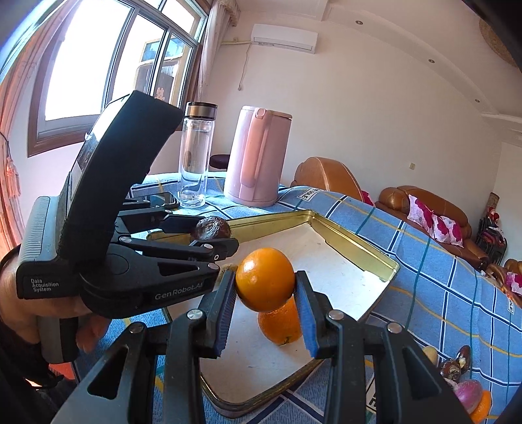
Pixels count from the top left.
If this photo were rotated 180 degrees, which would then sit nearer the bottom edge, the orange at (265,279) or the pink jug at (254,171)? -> the pink jug
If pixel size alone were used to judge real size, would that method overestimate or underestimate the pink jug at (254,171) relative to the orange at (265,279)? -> underestimate
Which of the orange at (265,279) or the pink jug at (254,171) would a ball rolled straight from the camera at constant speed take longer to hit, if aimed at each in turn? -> the pink jug
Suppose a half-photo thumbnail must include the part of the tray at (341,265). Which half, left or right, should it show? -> right
